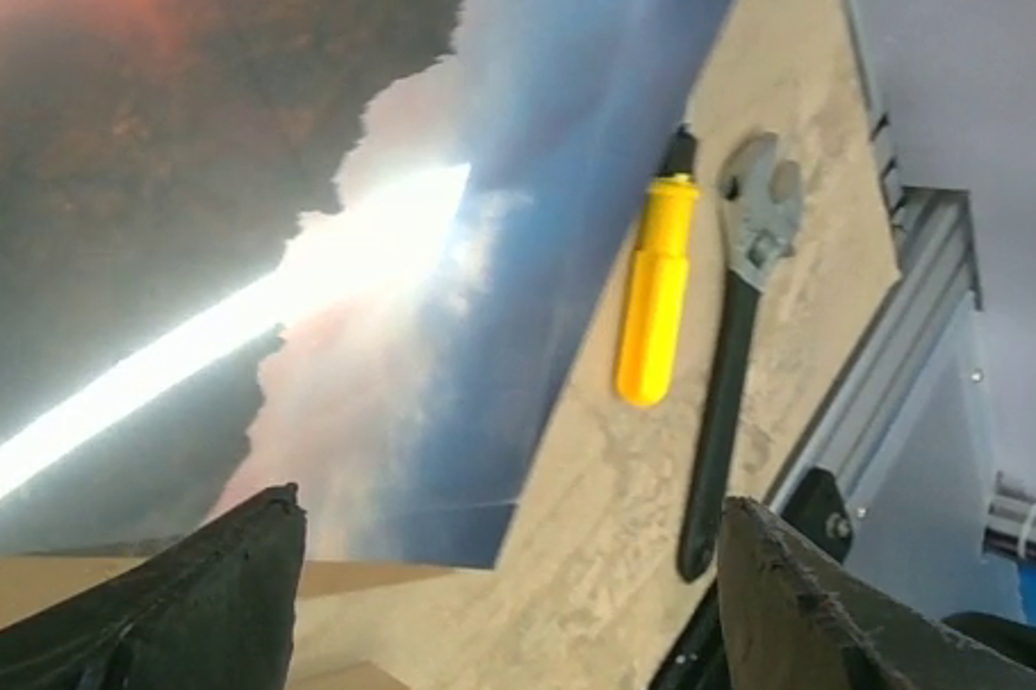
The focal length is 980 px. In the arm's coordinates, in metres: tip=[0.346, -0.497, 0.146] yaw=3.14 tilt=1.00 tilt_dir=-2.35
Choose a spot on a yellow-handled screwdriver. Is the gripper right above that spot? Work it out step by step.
Yellow-handled screwdriver: pixel (659, 267)
Where the gripper would land: (150, 384)
Offset right in the image ~ 0.185 m
Offset up in the image ~ 0.012 m
Image right, in the arm's axes = (cos(yaw), sin(yaw)) = (cos(3.14), sin(3.14)) = (-1.000, 0.002)
Image up, in the arm's axes = (-sin(yaw), cos(yaw)) = (-0.002, -1.000)
Move = offset right * image right + offset up * image up = 0.185 * (-1.000, 0.002) + 0.012 * (-0.002, -1.000) = (-0.185, -0.012) m
Target = tip + move = (0.346, -0.497) + (-0.185, -0.012) = (0.161, -0.509) m
Length of the move = sqrt((-0.185)**2 + (-0.012)**2) = 0.185 m
Lined up (within 0.02 m)? 0.185 >= 0.02, so no
